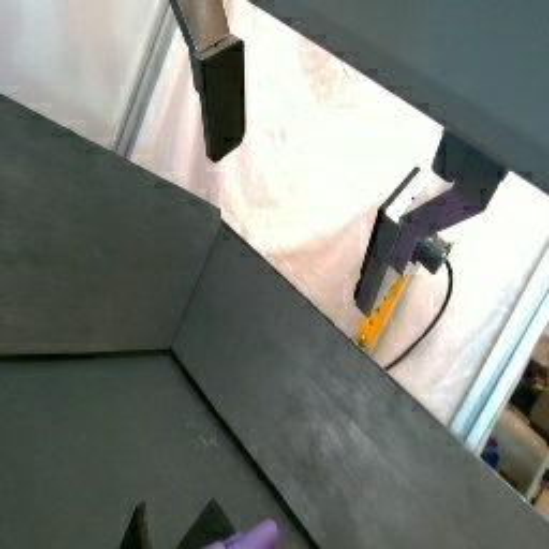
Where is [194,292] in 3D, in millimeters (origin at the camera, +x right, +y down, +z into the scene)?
(-122, 20, 556)

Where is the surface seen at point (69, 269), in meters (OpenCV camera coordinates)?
(-0.229, -0.007, 0.385)

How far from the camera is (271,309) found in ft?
1.764

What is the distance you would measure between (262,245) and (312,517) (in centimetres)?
40.7

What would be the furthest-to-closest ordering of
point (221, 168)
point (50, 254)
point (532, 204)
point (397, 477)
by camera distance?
point (221, 168)
point (532, 204)
point (397, 477)
point (50, 254)

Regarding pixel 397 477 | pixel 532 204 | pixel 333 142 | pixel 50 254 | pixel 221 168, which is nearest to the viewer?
pixel 50 254

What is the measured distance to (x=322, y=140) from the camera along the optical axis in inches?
26.85

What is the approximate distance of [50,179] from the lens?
380 millimetres

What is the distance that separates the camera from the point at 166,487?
12.84 inches

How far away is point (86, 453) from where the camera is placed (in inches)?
11.99

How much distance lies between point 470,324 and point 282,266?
32.9cm

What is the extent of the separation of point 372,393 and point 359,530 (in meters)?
0.135

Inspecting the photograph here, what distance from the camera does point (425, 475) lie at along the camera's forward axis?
0.410 meters

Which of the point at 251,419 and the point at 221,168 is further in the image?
the point at 221,168

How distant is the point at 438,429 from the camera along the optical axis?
439 mm

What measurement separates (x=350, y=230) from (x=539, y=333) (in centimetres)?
29.8

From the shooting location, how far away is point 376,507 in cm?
39.0

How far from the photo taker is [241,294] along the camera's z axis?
0.552 metres

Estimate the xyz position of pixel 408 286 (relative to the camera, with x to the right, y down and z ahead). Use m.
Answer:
(0.240, 0.012, 0.571)

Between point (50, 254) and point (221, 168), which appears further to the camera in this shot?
point (221, 168)

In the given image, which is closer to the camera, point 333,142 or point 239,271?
point 239,271

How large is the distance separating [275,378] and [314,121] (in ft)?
1.398

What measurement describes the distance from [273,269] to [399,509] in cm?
32.3
